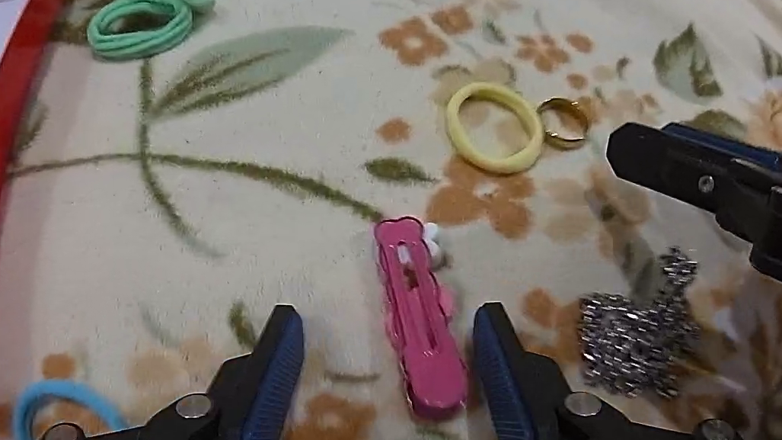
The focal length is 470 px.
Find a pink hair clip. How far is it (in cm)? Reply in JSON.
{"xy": [420, 346], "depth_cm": 11.7}
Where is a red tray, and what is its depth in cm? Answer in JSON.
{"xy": [1, 163], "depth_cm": 12.3}
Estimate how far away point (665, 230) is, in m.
0.160
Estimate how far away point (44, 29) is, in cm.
15.2
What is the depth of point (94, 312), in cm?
11.4
